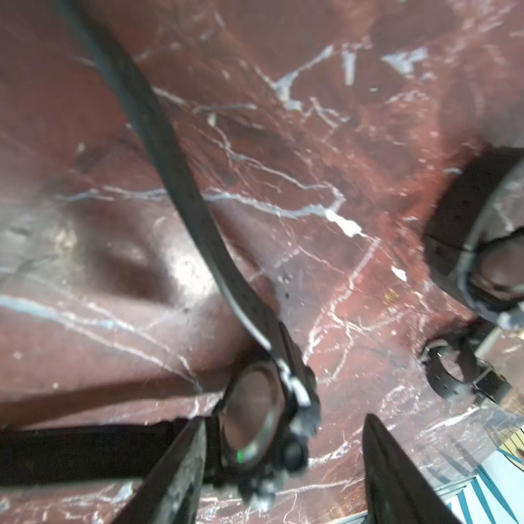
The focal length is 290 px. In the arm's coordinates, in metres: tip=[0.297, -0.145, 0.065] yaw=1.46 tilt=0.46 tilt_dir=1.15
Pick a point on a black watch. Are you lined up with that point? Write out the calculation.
Black watch: at (255, 422)
Where the gripper would land: (238, 326)
Offset right in the image ≈ -0.006 m, after correcting for the viewing angle (in raw pixels, the point is right of the landing spot)
Offset up in the image ≈ -0.014 m
Image right, in the arm's axes = (cos(yaw), sin(yaw)) = (cos(1.46), sin(1.46)) = (0.111, 0.994)
Image up, in the arm's axes = (-sin(yaw), cos(yaw)) = (-0.994, 0.111)
Move = offset right × image right + offset up × image up = -0.006 × (0.111, 0.994) + (-0.014) × (-0.994, 0.111) = (0.013, -0.008) m
Target = tip + move = (0.297, -0.145) + (0.013, -0.008) = (0.310, -0.153) m
Distance to move = √(0.013² + (-0.008)²) = 0.015 m
Lined up (within 0.02 m)? 0.015 < 0.02, so yes
